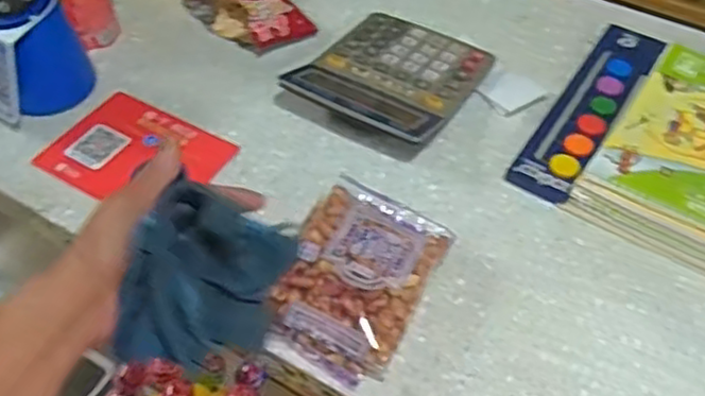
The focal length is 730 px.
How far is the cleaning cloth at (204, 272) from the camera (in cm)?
43.5
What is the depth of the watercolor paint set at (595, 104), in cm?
74.6
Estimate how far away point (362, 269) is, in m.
0.557
